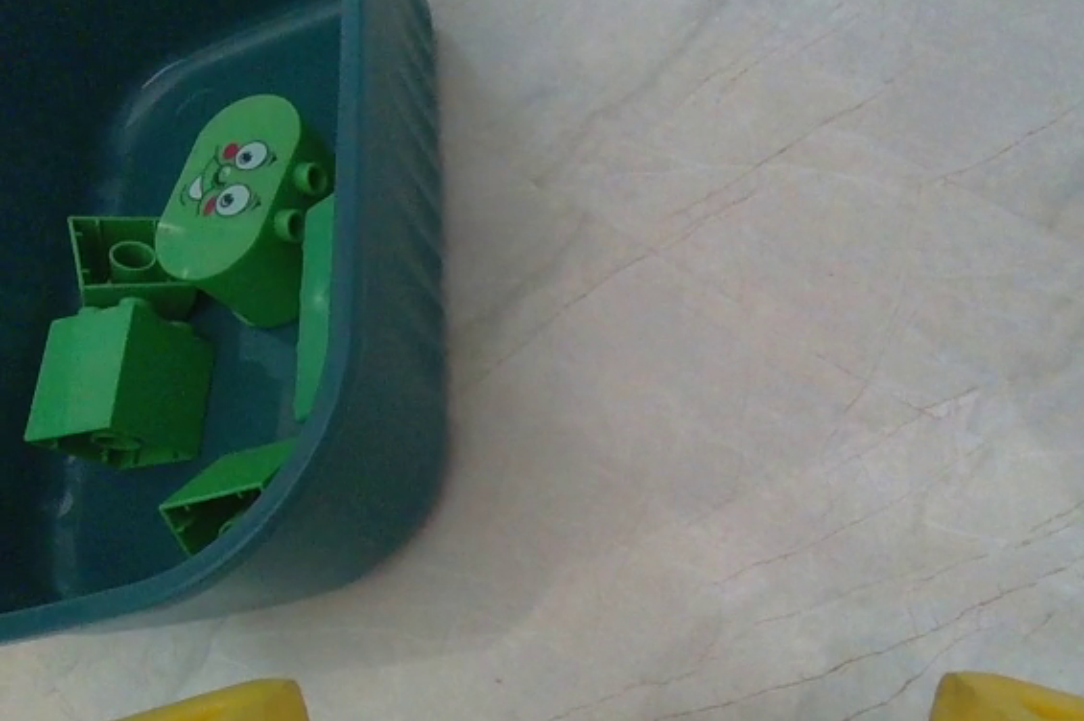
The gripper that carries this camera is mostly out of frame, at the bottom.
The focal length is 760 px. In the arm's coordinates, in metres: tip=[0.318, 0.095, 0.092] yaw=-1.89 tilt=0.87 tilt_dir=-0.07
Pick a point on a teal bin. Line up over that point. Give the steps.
Teal bin: at (125, 60)
Going straight down, the gripper lands at: (722, 719)
Error right in the picture ~ -0.204 m
Error up in the picture ~ 0.233 m
Picture right, in the arm's axes = (cos(yaw), sin(yaw)) = (cos(-1.89), sin(-1.89)) = (-0.314, -0.949)
Picture up, in the arm's axes = (-sin(yaw), cos(yaw)) = (0.949, -0.314)
Move = error right * picture right + error up * picture up = -0.204 * (-0.314, -0.949) + 0.233 * (0.949, -0.314) = (0.285, 0.120) m
Goal = tip + move = (0.318, 0.095) + (0.285, 0.120) = (0.603, 0.215) m
Distance to move = sqrt(0.285**2 + 0.120**2) = 0.309 m
Lined up to begin with (within 0.02 m)? 0.309 >= 0.02, so no
